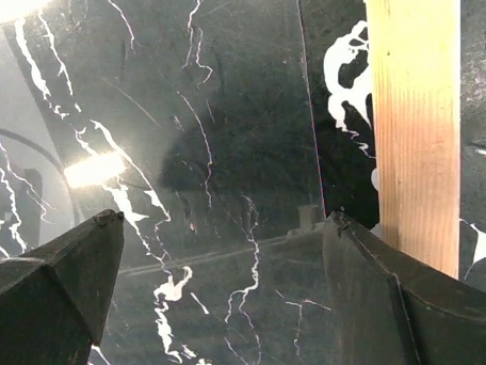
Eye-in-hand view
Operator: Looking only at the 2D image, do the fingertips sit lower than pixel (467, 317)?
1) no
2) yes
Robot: 1
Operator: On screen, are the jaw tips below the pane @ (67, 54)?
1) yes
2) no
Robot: 1
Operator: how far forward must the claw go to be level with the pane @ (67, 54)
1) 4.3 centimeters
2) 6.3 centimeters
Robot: 1
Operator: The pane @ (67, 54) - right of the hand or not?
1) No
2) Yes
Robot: 1
